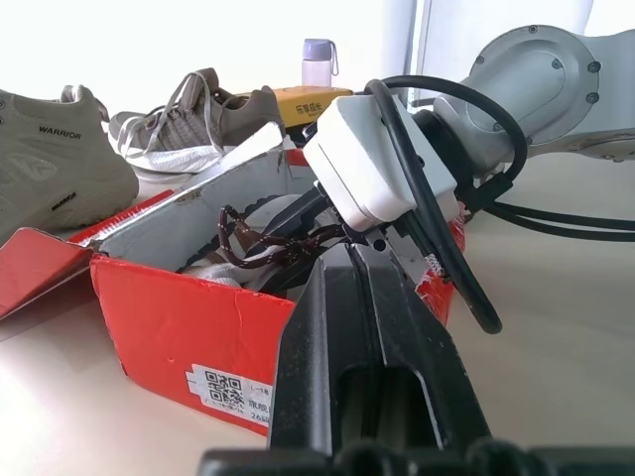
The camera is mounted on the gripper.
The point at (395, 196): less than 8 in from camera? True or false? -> True
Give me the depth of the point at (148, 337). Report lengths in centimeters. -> 17.3
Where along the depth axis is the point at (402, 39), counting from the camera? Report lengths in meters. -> 1.075
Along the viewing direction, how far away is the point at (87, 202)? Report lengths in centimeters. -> 32.5
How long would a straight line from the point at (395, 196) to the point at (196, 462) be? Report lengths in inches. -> 5.4
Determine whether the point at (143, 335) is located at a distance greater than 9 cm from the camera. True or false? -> True
